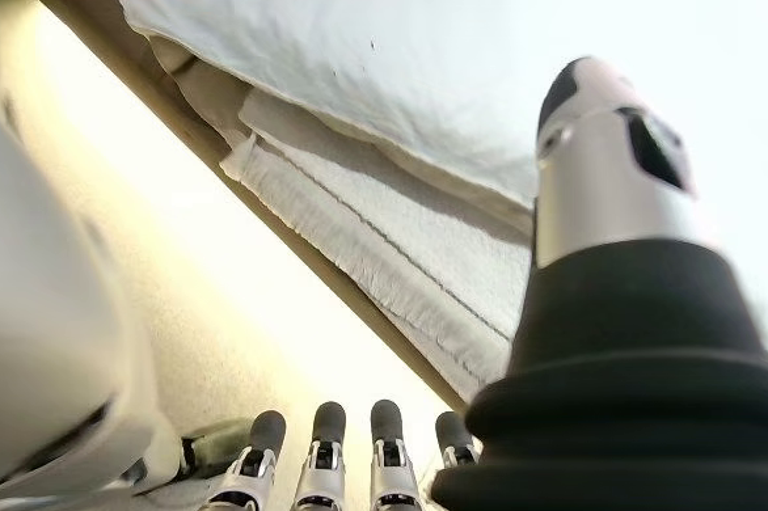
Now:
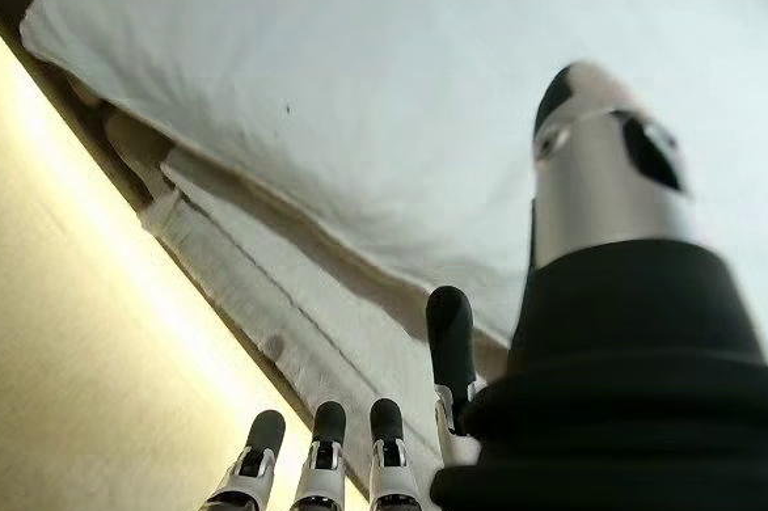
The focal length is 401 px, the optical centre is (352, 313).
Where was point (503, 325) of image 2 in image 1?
hidden
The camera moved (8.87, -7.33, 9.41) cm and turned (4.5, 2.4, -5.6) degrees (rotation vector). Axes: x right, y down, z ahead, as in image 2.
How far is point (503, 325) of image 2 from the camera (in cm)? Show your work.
Same point in image 1: hidden, so can't triangulate
Depth: about 27.8 cm
